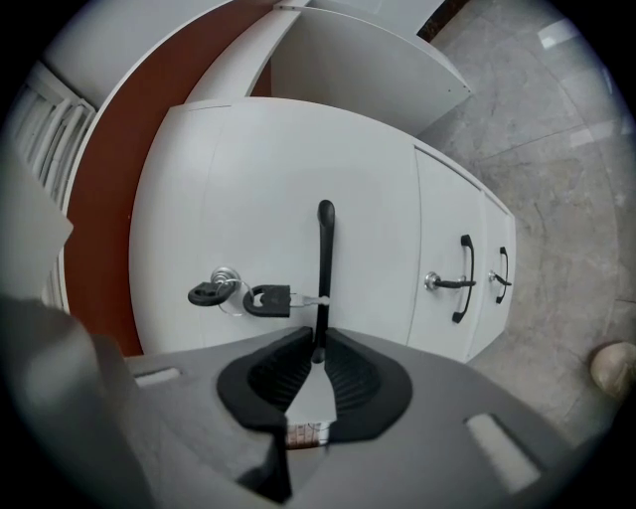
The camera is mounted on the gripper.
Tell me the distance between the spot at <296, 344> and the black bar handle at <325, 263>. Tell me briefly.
~5.8 centimeters
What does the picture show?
A gripper with black fingers is at the black handle of a white drawer unit that has keys hanging from a lock, on a grey tiled floor.
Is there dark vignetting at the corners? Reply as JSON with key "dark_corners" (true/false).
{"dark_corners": true}
